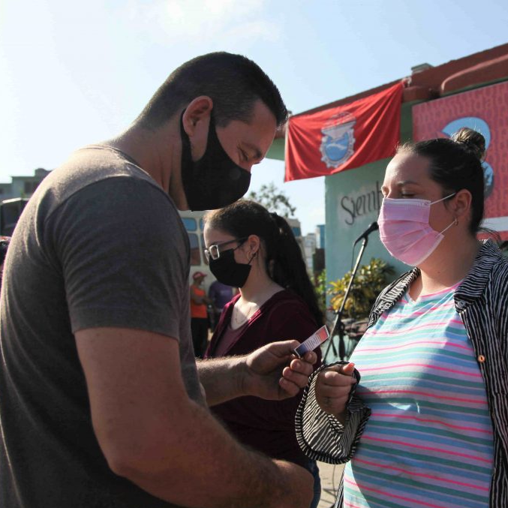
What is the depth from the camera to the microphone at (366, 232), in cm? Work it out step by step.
Opposite edges: (376, 221), (354, 245)
True size parallel to the image plane ~ 24.5 cm
Apparent size = sqrt((376 - 354)**2 + (245 - 221)**2) = 33 px
Focal length ~ 560 px
Depth = focal length * true size / apparent size = 560 * 24.5 / 33 = 415.8 cm
